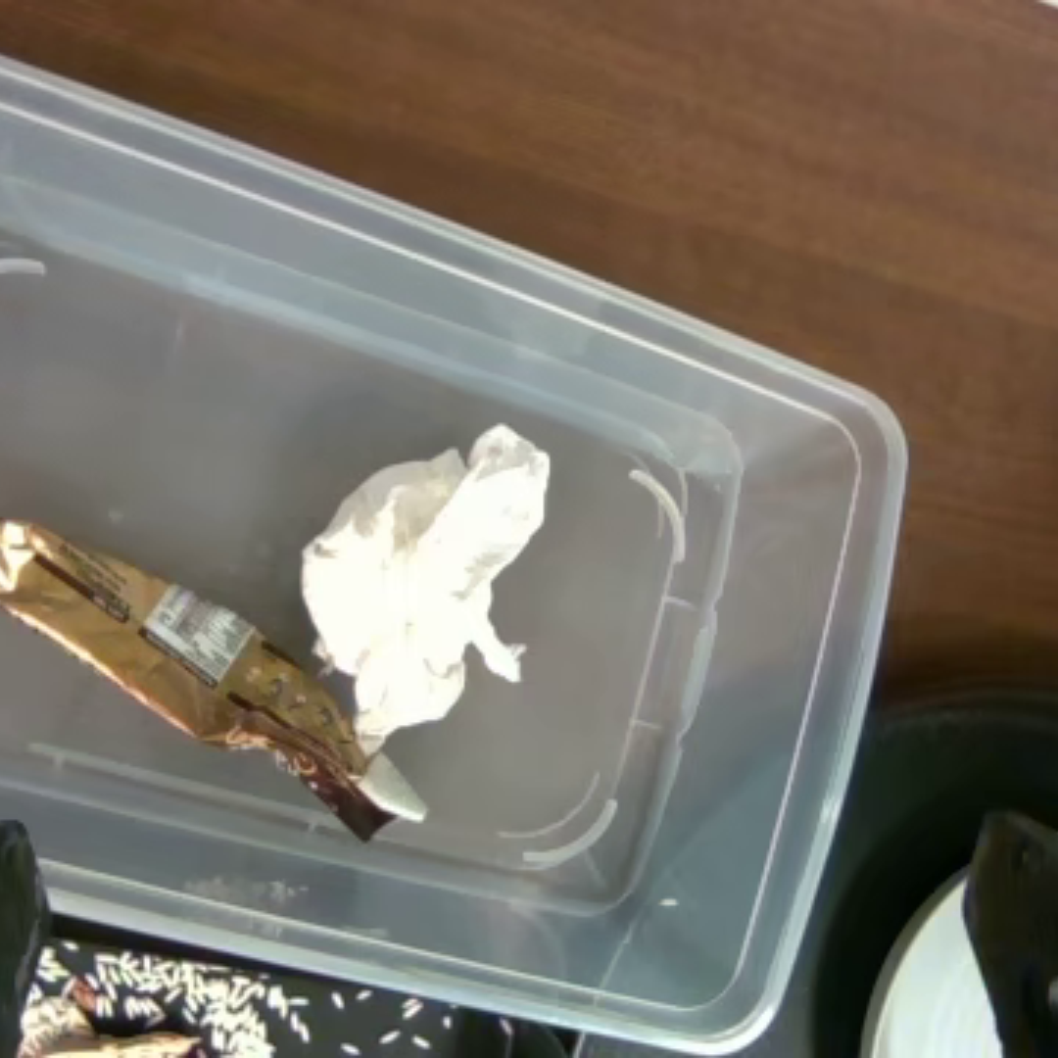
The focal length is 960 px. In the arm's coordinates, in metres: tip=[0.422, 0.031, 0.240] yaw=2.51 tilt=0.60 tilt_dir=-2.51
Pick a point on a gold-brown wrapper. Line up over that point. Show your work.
Gold-brown wrapper: pixel (174, 648)
Spot straight below the gripper: (372, 707)
Error right in the image ≈ -0.062 m
Error up in the image ≈ 0.018 m
Image right, in the arm's axes = (cos(yaw), sin(yaw)) = (cos(2.51), sin(2.51)) = (-0.807, 0.590)
Image up, in the arm's axes = (-sin(yaw), cos(yaw)) = (-0.590, -0.807)
Move = error right × image right + error up × image up = -0.062 × (-0.807, 0.590) + 0.018 × (-0.590, -0.807) = (0.039, -0.051) m
Target = tip + move = (0.422, 0.031) + (0.039, -0.051) = (0.461, -0.020) m
Distance to move = √(0.039² + (-0.051)²) = 0.064 m
Lined up before the move (within 0.02 m)? 0.064 ≥ 0.02, so no
